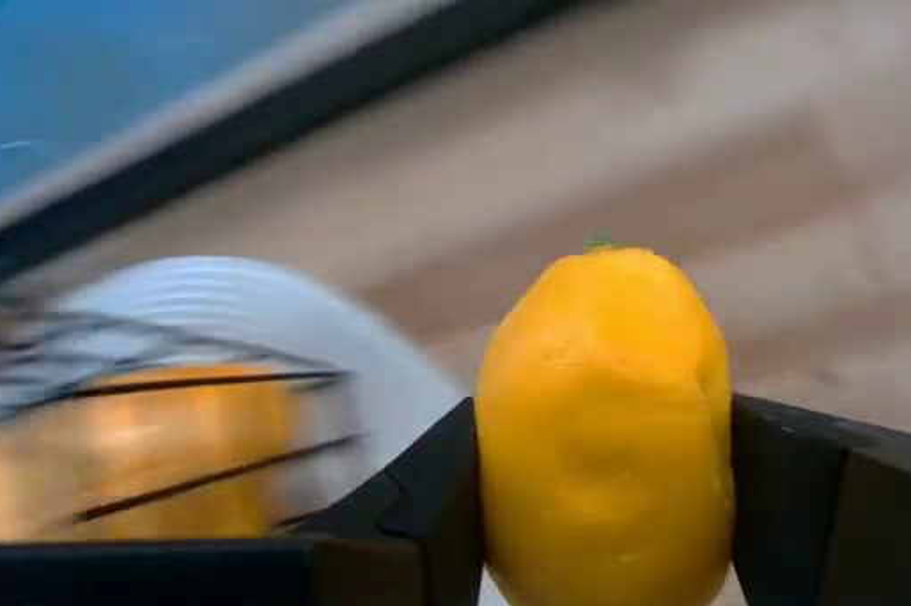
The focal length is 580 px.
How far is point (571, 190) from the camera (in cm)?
20.7
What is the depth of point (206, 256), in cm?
25.4
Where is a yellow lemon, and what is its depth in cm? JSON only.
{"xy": [607, 442], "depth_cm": 8.1}
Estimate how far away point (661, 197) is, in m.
0.198
